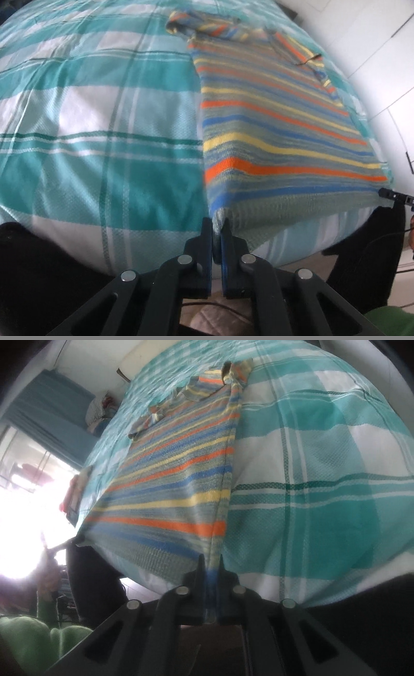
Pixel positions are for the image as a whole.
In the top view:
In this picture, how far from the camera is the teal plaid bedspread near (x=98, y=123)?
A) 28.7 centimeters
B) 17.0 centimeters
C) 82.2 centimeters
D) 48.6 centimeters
B
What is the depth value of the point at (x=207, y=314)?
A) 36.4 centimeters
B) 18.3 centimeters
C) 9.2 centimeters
A
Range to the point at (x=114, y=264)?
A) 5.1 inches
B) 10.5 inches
A
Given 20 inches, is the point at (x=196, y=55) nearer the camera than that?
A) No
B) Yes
B
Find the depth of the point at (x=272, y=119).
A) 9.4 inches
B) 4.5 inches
A
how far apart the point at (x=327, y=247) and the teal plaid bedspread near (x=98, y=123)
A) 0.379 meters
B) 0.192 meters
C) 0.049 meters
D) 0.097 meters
A
